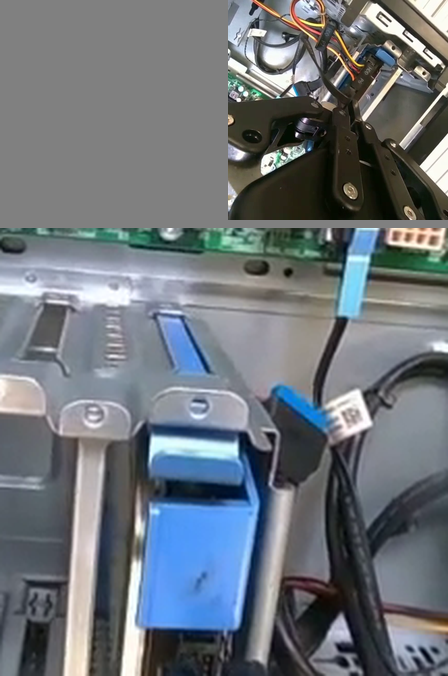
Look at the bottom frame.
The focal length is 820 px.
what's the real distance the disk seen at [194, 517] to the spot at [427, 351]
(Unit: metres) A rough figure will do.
About 0.19 m
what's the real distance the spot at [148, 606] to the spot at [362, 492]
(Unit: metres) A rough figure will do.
About 0.19 m
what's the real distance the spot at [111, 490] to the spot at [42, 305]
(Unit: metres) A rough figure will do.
About 0.12 m
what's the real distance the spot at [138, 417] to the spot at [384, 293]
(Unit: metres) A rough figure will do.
About 0.18 m
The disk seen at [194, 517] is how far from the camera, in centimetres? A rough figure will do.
About 15 cm
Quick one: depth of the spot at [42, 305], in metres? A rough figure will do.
About 0.26 m
